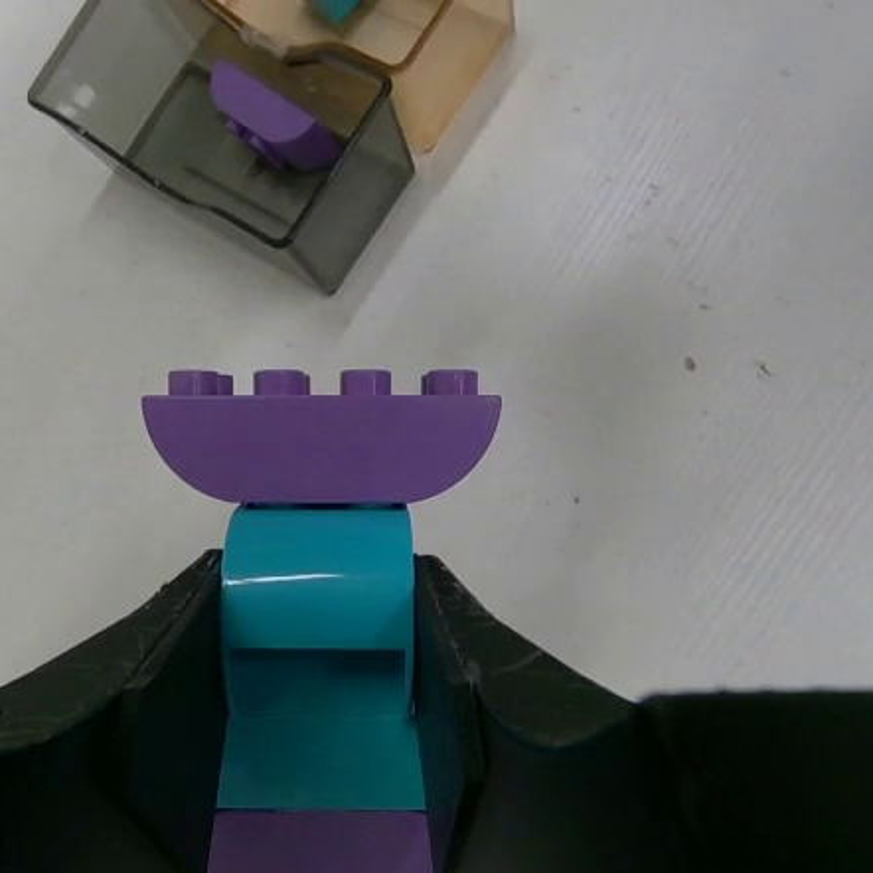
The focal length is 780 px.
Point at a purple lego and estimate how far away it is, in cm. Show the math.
Position in the image: (275, 445)
Edges: (151, 436), (492, 436)
Apparent size = 492 - 151 = 341 px
Real size ≈ 6.1 cm
Depth = focal length × real size / apparent size = 780 × 6.1 / 341 = 14.0 cm
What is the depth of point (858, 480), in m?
0.29
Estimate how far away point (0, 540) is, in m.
0.39
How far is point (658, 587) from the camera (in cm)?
30.1
